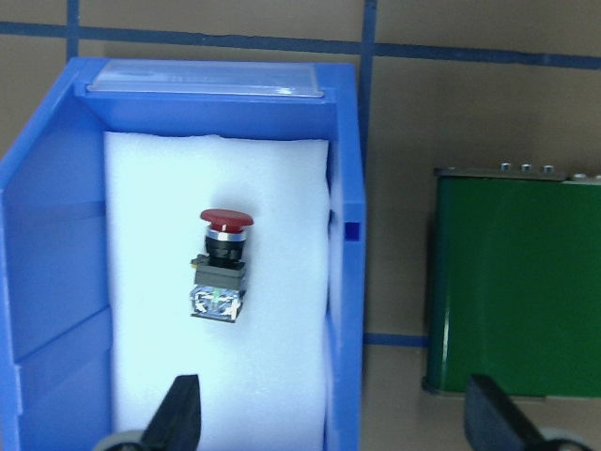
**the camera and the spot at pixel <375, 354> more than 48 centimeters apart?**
No.

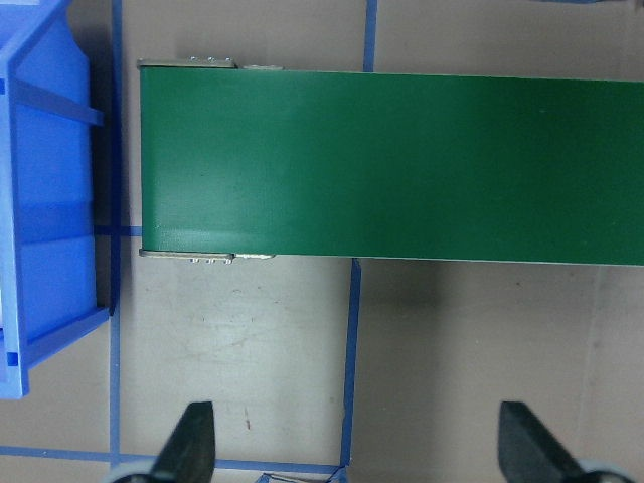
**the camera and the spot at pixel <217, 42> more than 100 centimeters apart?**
No.

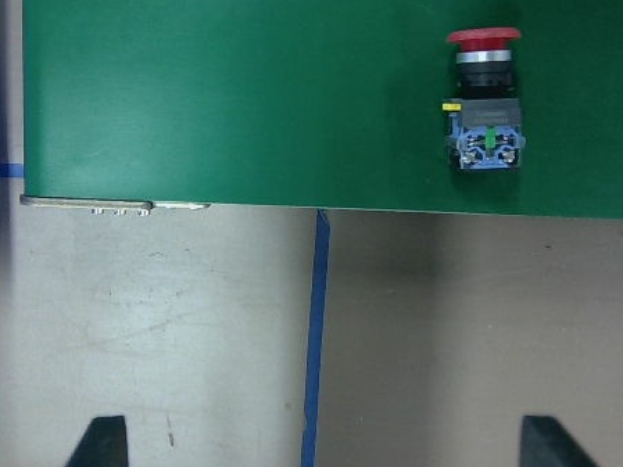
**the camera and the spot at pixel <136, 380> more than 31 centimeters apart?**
Yes.

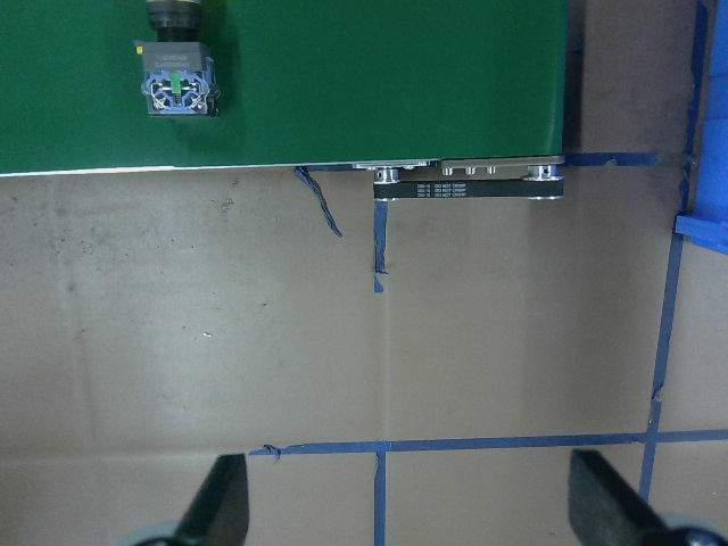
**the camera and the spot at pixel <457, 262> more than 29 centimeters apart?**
Yes.

